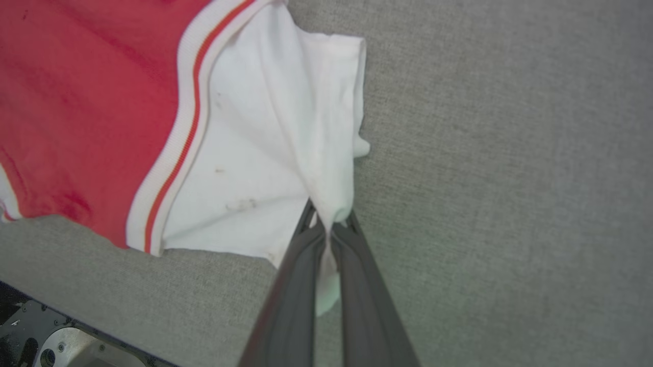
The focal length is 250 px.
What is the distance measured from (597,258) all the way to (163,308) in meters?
0.229

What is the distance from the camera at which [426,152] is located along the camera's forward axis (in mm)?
126

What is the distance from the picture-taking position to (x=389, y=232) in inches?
4.91

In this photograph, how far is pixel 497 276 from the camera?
0.122 meters

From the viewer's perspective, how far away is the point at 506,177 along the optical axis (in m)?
0.125

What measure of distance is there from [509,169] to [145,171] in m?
0.186

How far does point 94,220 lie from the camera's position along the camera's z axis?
12.7 centimetres

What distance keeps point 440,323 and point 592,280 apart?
83mm

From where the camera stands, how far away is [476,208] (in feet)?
0.407

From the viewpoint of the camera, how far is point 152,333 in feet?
0.428

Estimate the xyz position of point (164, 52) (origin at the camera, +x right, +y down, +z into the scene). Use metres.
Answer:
(-0.079, -0.063, 0.120)

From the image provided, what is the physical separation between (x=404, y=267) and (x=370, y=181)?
0.153 ft

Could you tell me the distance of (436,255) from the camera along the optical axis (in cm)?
12.3

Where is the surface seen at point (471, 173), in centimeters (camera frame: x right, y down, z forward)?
(7.4, -0.4, 12.5)

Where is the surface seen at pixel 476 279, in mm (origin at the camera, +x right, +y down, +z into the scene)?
(76, 50, 122)

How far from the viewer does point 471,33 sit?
13.2 centimetres

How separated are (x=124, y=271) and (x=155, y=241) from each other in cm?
2.8

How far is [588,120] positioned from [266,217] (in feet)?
0.586
